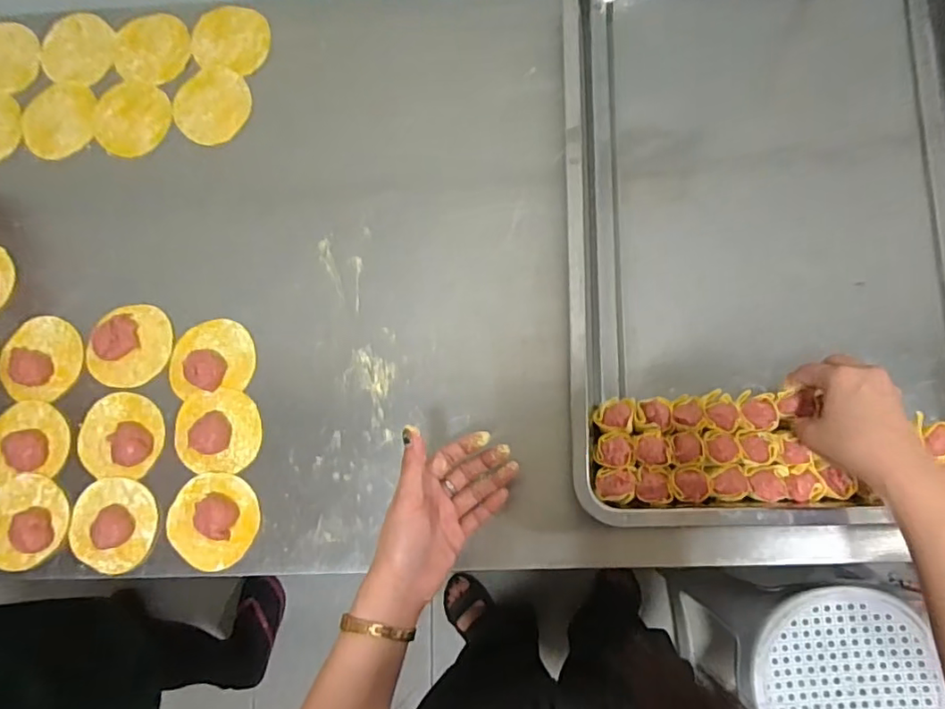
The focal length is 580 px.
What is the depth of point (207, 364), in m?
0.537
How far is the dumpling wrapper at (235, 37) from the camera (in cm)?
61.8
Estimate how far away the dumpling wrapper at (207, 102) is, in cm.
60.6
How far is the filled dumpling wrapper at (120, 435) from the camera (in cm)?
54.2
